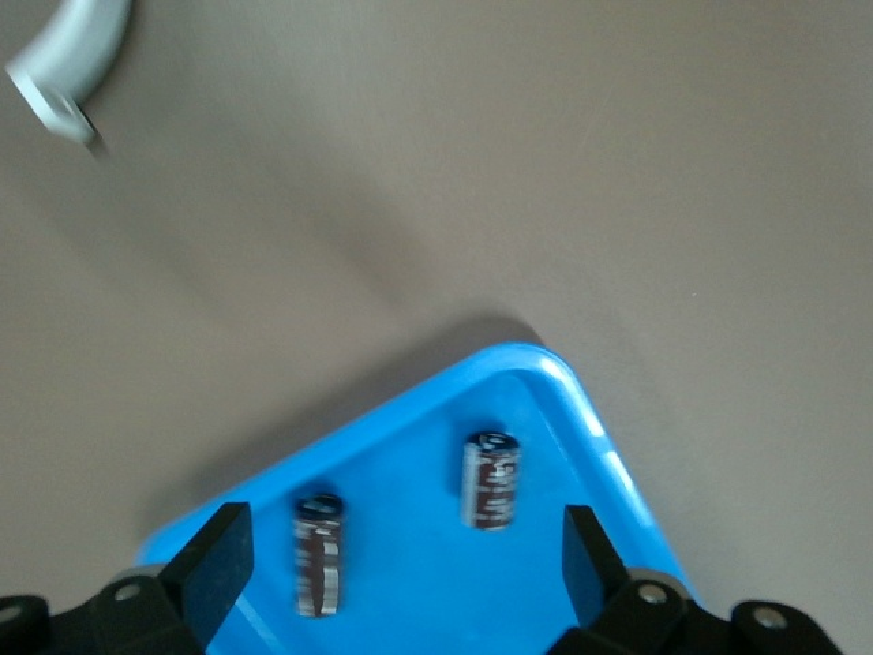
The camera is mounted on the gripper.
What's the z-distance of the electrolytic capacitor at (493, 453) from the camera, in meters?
around 0.274 meters

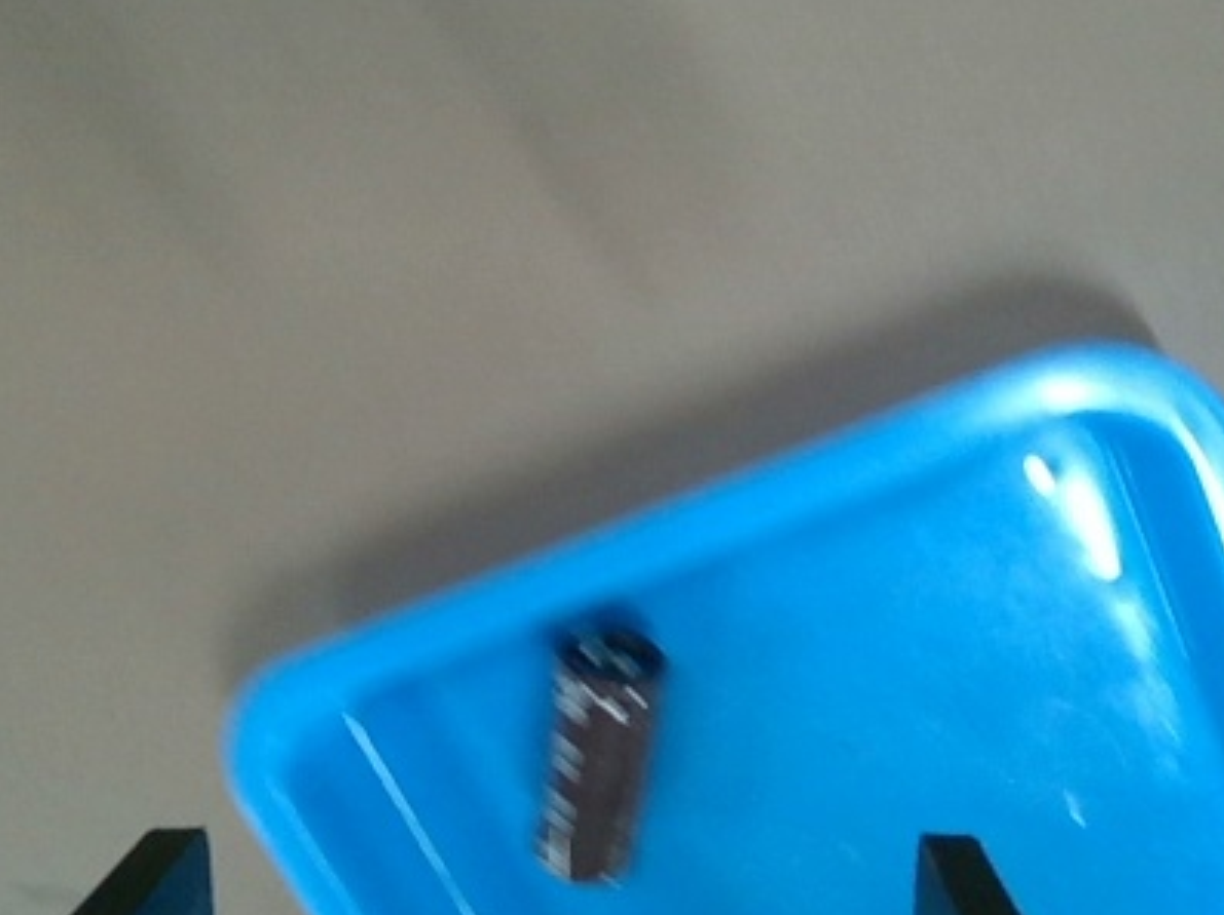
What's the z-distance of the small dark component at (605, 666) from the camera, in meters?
around 0.303 meters

